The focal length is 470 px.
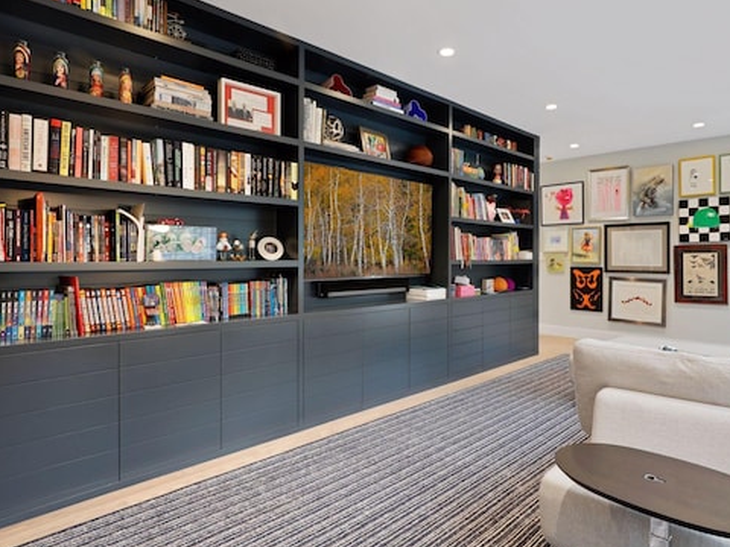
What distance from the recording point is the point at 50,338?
2.33 metres

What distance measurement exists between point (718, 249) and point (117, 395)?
6072 mm

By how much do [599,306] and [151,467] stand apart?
5.68m

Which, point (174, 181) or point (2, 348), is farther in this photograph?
point (174, 181)

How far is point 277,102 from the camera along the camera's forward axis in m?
3.04

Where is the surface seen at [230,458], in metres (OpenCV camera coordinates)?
(-0.75, 1.04, 2.76)

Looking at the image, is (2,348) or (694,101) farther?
(694,101)

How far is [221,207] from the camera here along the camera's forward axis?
9.87 ft

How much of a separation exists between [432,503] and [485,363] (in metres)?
2.55

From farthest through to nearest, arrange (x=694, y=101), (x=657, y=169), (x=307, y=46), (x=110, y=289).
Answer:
(x=657, y=169), (x=694, y=101), (x=307, y=46), (x=110, y=289)

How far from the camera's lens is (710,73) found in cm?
332

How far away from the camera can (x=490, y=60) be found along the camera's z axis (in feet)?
10.5

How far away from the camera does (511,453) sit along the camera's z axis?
267cm

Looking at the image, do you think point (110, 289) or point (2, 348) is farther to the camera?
point (110, 289)

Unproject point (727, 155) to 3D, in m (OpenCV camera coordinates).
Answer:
(4.24, -1.38, 5.02)

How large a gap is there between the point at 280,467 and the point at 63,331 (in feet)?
4.15

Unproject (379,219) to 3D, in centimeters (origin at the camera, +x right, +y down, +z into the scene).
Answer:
(13, -44, 378)

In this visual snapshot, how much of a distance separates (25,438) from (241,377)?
0.99 metres

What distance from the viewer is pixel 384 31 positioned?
2.88 metres

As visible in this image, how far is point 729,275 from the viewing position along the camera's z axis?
5.08 meters

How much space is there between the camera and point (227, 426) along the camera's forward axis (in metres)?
2.79

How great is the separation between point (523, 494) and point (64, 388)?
7.16ft

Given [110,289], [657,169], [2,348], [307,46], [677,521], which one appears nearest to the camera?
[677,521]
